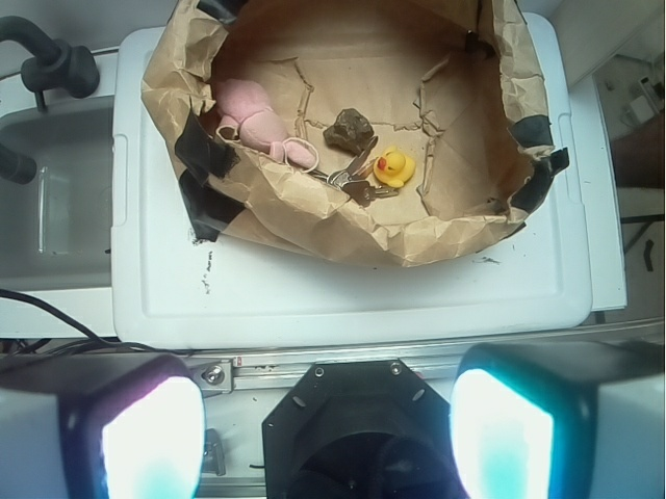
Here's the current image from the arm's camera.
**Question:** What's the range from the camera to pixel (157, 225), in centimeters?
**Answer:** It's 30.9 cm away.

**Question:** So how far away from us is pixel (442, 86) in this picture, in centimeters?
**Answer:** It's about 30.7 cm away.

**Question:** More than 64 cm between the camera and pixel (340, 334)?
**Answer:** no

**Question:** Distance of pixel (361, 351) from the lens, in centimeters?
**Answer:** Roughly 30.4 cm from the viewpoint.

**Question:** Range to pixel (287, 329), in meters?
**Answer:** Around 0.301 m.

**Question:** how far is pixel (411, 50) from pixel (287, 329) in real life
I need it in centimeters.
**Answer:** Close to 28.0 cm.

